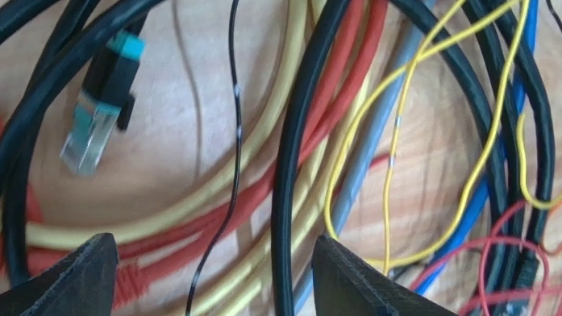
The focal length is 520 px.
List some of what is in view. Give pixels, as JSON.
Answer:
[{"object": "clear plug", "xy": [86, 139]}]

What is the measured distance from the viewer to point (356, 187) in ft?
0.66

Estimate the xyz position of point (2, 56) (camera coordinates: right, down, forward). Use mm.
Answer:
(-80, -29, 142)

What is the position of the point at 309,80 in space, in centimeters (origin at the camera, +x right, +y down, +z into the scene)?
(0.9, -2.6, 17.9)

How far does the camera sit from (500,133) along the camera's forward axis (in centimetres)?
22.7

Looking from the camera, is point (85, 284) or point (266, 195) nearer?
point (85, 284)

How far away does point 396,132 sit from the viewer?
0.21m

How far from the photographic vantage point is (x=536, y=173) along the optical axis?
0.24m

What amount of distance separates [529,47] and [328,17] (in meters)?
0.10

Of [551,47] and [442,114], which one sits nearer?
[442,114]

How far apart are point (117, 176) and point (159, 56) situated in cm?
4.1

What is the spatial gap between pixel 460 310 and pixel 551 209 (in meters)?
0.06

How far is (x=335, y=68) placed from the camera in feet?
0.61

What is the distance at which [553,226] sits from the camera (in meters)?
0.26

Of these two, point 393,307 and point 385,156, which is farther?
point 385,156

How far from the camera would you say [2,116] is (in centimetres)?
14.5

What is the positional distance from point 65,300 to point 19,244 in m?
0.06

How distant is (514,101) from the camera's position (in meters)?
0.22
